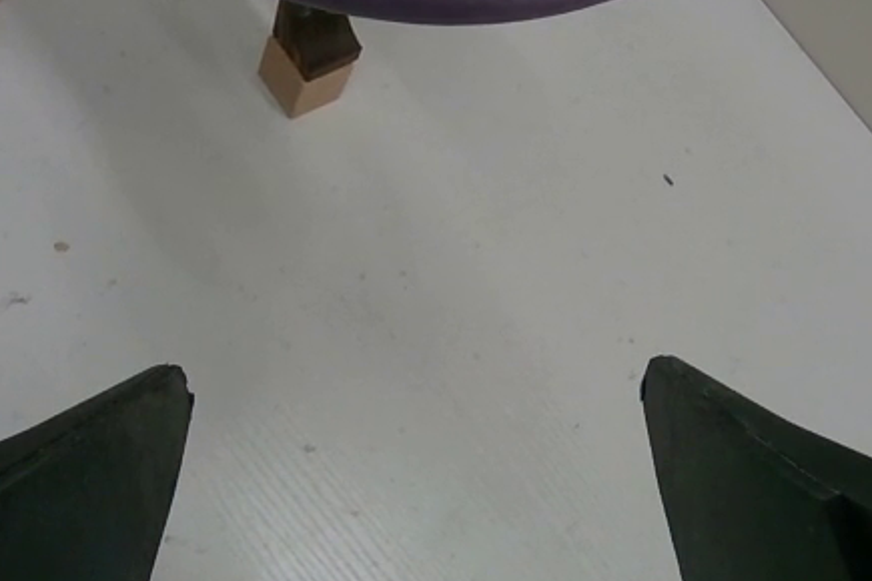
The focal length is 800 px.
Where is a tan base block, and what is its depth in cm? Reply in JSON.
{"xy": [299, 95], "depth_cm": 36.5}
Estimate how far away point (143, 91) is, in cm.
35.7
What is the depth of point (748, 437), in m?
0.10
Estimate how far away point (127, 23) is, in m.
0.37
